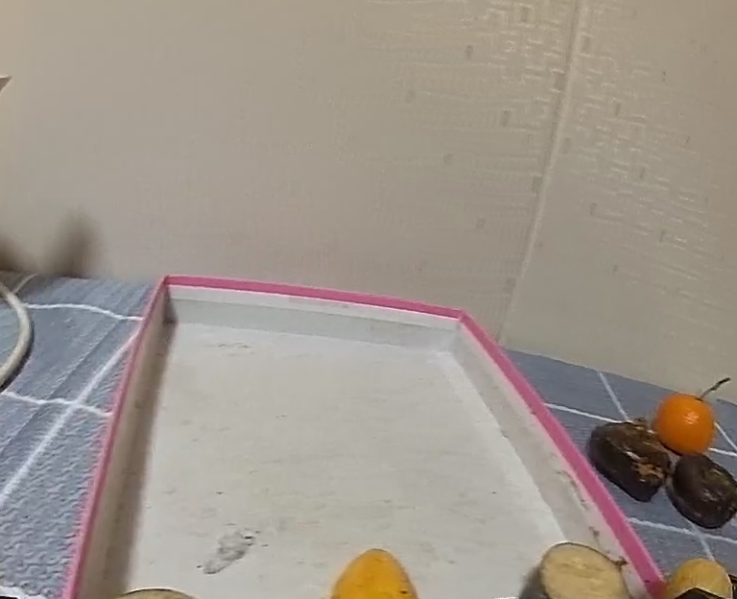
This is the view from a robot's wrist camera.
Can you tell how far pixel [207, 249] is from the camera? (Unit: inches) Round it. Approximately 15 in.
In this picture, how far from the camera is pixel [128, 456]? (Unit: inches) Round it. Approximately 8 in.
Which sits closer to the camera, pixel [423, 281] or pixel [336, 535], in this frame? Pixel [336, 535].
Tell me the distance between the camera and pixel [388, 274]. (Unit: inches) Round it. Approximately 16 in.
Please tell me the depth of pixel [685, 107] as seen from the camera. (Unit: inches) Round it. Approximately 15 in.
